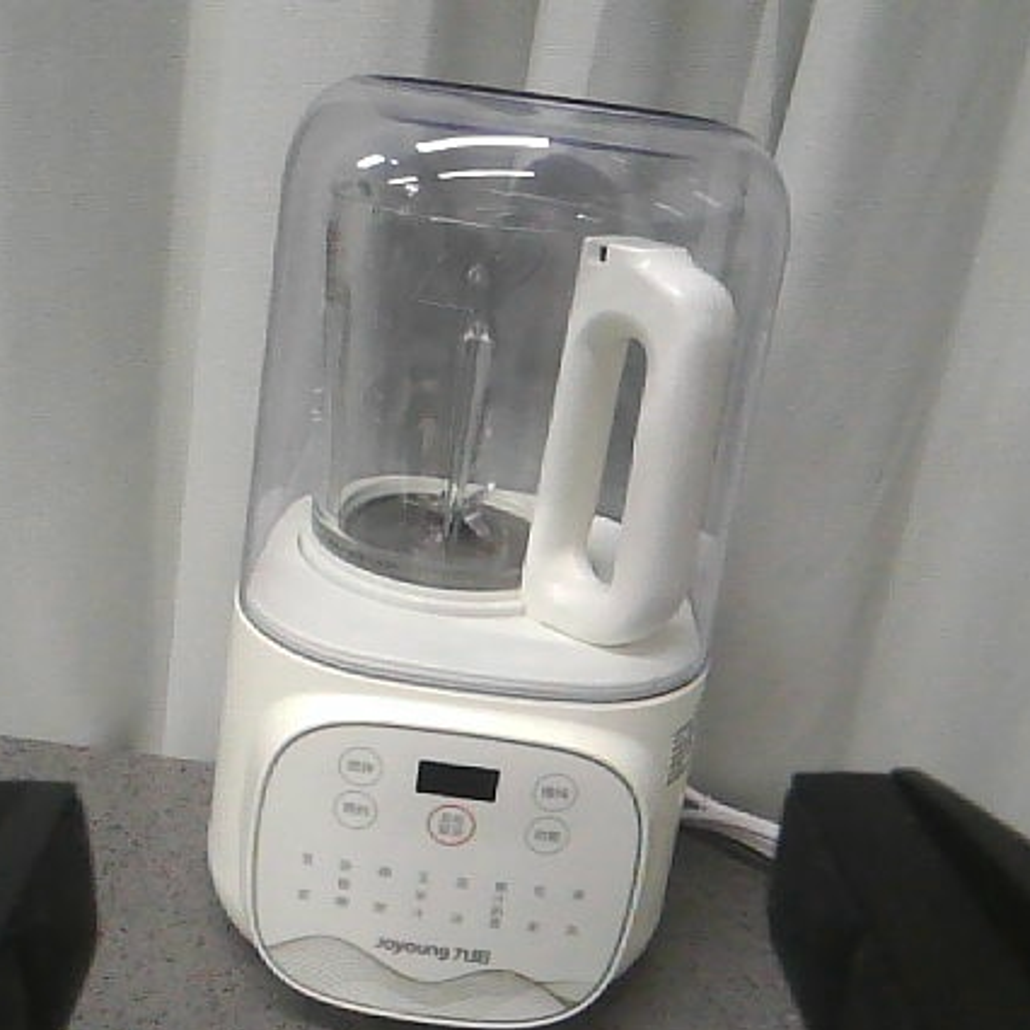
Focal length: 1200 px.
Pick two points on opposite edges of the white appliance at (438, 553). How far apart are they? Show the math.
True span ~ 20.6 cm
Edges: (249, 529), (714, 589)
Span in pixels = sqrt((714 - 249)**2 + (589 - 529)**2) = 469 px
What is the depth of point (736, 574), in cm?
62.0
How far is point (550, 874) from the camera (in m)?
0.456
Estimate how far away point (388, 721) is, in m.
0.437
